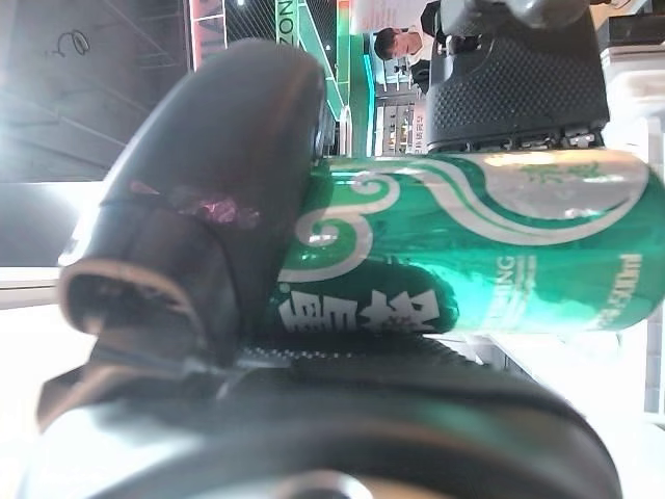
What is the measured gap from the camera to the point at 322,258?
0.07m

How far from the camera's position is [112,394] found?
0.05 meters

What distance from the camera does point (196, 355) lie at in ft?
0.18

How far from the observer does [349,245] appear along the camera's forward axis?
0.07 metres

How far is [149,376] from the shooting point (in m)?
0.05

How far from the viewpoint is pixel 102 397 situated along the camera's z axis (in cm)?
5.2

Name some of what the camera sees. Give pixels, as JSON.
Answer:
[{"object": "can", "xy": [500, 250]}]

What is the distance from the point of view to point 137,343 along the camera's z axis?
53 millimetres
